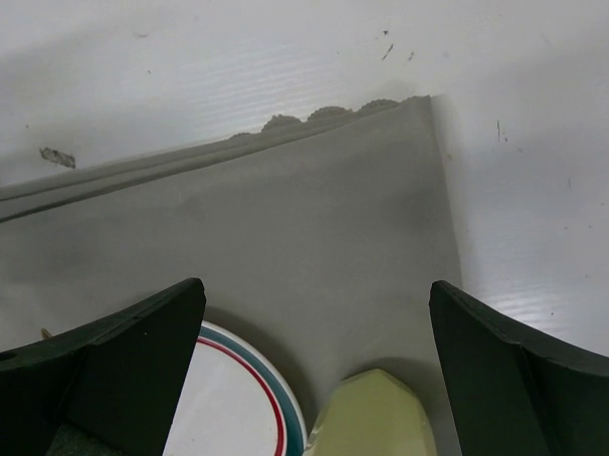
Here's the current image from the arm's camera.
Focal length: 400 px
fingertip-to-plate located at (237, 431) distance (centimetres) = 23
